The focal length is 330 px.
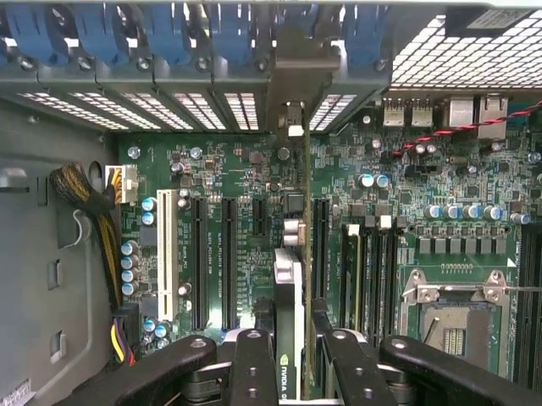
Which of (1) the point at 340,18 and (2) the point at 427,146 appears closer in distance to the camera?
(1) the point at 340,18

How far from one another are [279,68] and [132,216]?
0.159 m

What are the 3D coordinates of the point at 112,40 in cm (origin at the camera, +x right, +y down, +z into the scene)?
(-4.9, -5.2, 10.2)

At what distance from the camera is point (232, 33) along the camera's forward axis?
0.336 ft

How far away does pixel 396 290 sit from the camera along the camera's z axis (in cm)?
22.9

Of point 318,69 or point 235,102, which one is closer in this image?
point 318,69

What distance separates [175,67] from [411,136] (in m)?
0.166

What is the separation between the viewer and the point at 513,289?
21.7 cm

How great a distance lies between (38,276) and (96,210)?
0.132 ft

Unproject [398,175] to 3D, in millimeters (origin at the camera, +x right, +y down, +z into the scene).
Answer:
(87, -21, 226)

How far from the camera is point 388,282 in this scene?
8.96 inches

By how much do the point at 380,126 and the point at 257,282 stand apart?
0.134 m

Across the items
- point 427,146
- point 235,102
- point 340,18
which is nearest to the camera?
point 340,18

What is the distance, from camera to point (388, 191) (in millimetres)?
226

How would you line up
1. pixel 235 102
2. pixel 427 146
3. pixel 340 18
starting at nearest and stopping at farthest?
pixel 340 18 → pixel 235 102 → pixel 427 146

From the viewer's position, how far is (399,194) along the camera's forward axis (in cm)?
22.6

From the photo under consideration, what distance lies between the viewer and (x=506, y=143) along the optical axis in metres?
0.225

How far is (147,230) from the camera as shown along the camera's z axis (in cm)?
22.2

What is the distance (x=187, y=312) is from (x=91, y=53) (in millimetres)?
174

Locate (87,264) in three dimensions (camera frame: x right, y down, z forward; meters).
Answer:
(-0.110, 0.035, 0.200)

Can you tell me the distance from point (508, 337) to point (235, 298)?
19.4 centimetres

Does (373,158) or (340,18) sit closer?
(340,18)

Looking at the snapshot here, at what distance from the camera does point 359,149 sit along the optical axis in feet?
0.737
